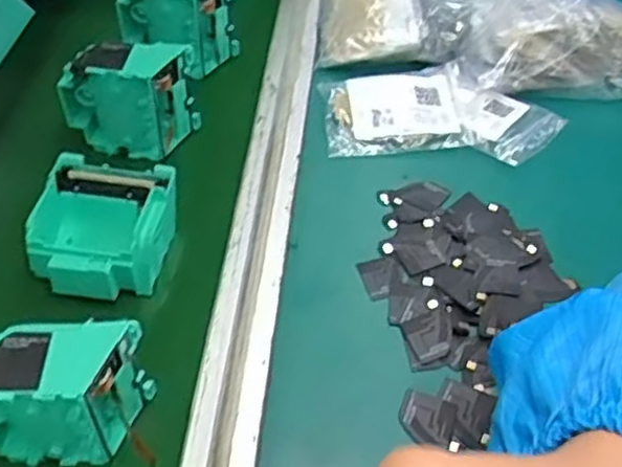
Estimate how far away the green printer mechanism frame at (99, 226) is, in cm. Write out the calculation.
Edges: (24, 227), (175, 226)
Real size ≈ 9.2 cm
Apparent size = √((175 − 24)² + (227 − 226)²) = 151 px
Focal length ≈ 700 px
Distance = focal length × real size ÷ apparent size = 700 × 9.2 ÷ 151 = 42.6 cm
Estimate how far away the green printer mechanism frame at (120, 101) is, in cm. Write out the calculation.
Edges: (59, 99), (193, 99)
Real size ≈ 9.2 cm
Apparent size = 193 − 59 = 134 px
Distance = focal length × real size ÷ apparent size = 700 × 9.2 ÷ 134 = 48.1 cm
